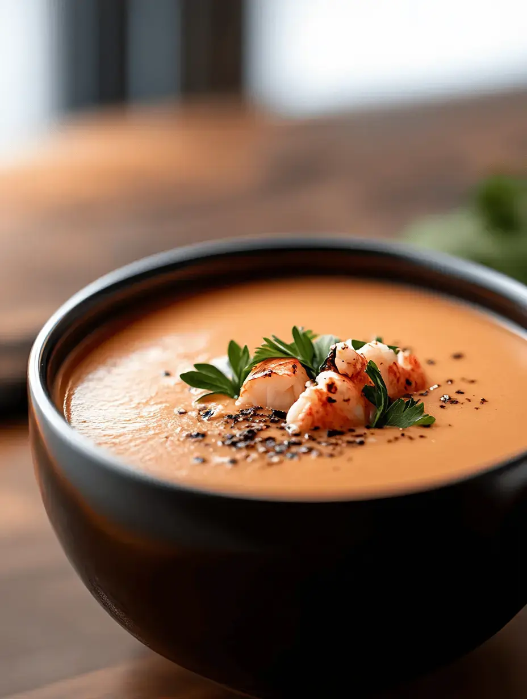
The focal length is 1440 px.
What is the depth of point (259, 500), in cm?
29.7
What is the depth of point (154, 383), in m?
0.38
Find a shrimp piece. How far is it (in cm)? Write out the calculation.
Pixel: (331, 404)
Edges: (287, 413), (363, 396)
Span in the image = √((363 - 287)² + (413 - 396)²) = 78 px
Real span ≈ 1.9 cm
Distance = focal length · real span / span in the image = 1440 · 1.9 / 78 = 35.1 cm
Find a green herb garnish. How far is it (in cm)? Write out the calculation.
Pixel: (298, 349)
Edges: (255, 350), (339, 340)
Span in the image = √((339 - 255)² + (350 - 340)²) = 85 px
Real span ≈ 2.2 cm
Distance = focal length · real span / span in the image = 1440 · 2.2 / 85 = 37.3 cm
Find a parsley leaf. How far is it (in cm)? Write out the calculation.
Pixel: (219, 377)
Edges: (189, 385), (250, 361)
Span in the image = √((250 - 189)² + (385 - 361)²) = 66 px
Real span ≈ 1.7 cm
Distance = focal length · real span / span in the image = 1440 · 1.7 / 66 = 37.1 cm
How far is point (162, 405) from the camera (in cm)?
36.4
